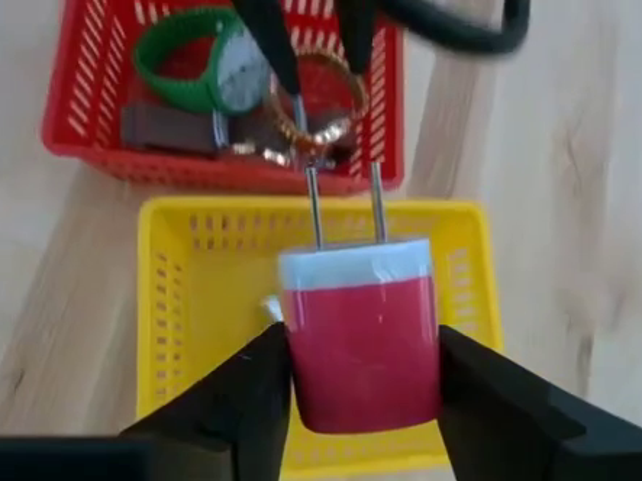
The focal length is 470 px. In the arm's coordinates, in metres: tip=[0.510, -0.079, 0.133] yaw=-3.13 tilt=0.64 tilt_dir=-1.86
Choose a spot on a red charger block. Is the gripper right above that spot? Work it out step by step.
Red charger block: pixel (363, 341)
Going straight down, the gripper lands at: (361, 343)
Error right in the picture ~ -0.007 m
Error up in the picture ~ -0.002 m
Picture right, in the arm's axes = (cos(yaw), sin(yaw)) = (cos(-3.13), sin(-3.13)) = (-1.000, -0.012)
Picture up, in the arm's axes = (-sin(yaw), cos(yaw)) = (0.012, -1.000)
Move = error right * picture right + error up * picture up = -0.007 * (-1.000, -0.012) + (-0.002) * (0.012, -1.000) = (0.007, 0.002) m
Target = tip + move = (0.510, -0.079) + (0.007, 0.002) = (0.517, -0.077) m
Length of the move = sqrt(0.007**2 + 0.002**2) = 0.007 m
Lined up (within 0.02 m)? 0.007 < 0.02, so yes
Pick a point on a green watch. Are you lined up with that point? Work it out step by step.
Green watch: pixel (193, 58)
Going straight down, the gripper lands at: (361, 343)
Error right in the picture ~ -0.052 m
Error up in the picture ~ 0.163 m
Picture right, in the arm's axes = (cos(yaw), sin(yaw)) = (cos(-3.13), sin(-3.13)) = (-1.000, -0.012)
Picture up, in the arm's axes = (-sin(yaw), cos(yaw)) = (0.012, -1.000)
Move = error right * picture right + error up * picture up = -0.052 * (-1.000, -0.012) + 0.163 * (0.012, -1.000) = (0.054, -0.162) m
Target = tip + move = (0.510, -0.079) + (0.054, -0.162) = (0.564, -0.241) m
Length of the move = sqrt(0.054**2 + (-0.162)**2) = 0.171 m
Lined up (within 0.02 m)? 0.171 >= 0.02, so no
